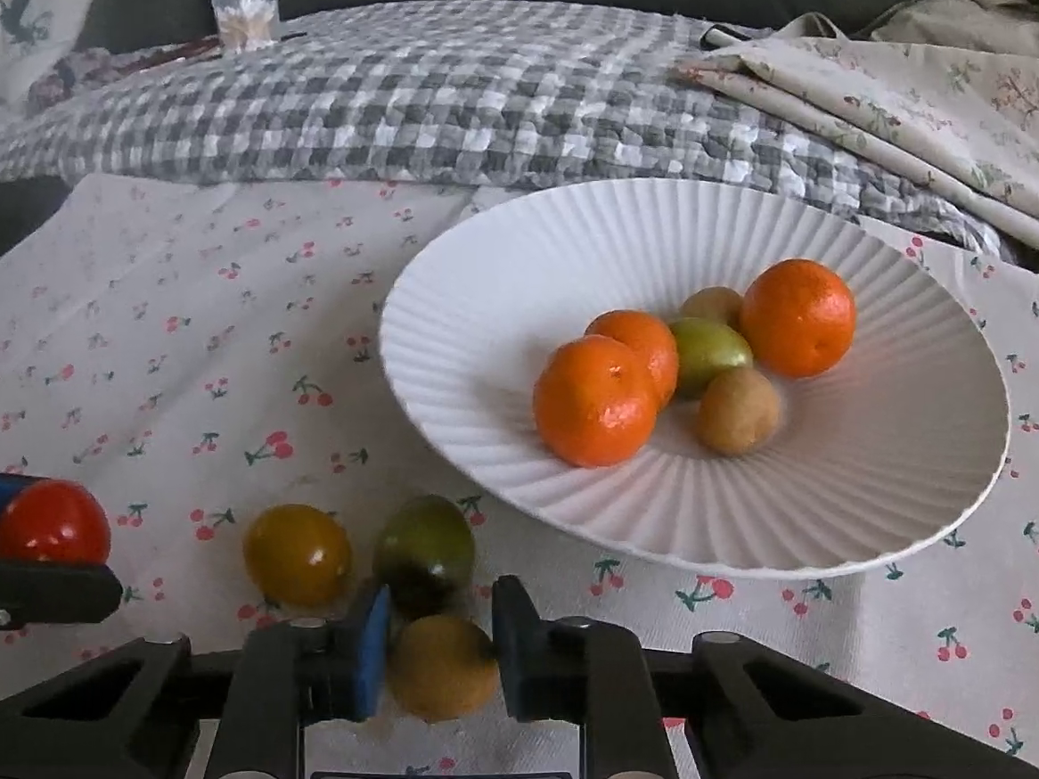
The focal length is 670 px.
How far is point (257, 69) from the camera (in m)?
0.47
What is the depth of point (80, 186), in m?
0.49
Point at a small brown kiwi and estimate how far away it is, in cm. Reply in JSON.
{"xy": [741, 406], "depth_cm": 18.8}
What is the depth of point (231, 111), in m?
0.45
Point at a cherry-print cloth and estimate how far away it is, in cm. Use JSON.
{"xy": [176, 350], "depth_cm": 29.8}
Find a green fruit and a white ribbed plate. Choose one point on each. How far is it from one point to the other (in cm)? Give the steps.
Green fruit: at (424, 555), depth ≈ 16.7 cm
White ribbed plate: at (889, 446), depth ≈ 17.1 cm
Gap across the image ≈ 14.4 cm
Depth gap = 17.1 - 16.7 = 0.4 cm
Total distance = sqrt(gap across the image^2 + depth gap^2) = sqrt(14.4^2 + 0.4^2) = 14.4 cm
